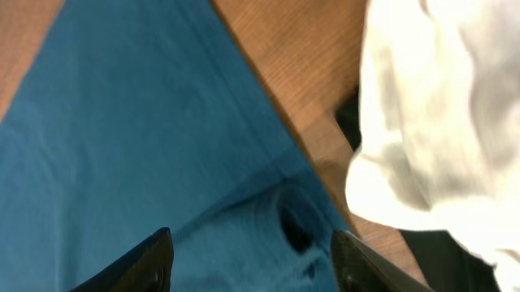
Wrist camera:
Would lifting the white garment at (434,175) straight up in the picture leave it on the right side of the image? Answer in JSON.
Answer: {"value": "yes"}
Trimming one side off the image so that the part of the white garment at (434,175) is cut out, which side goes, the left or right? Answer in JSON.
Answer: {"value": "right"}
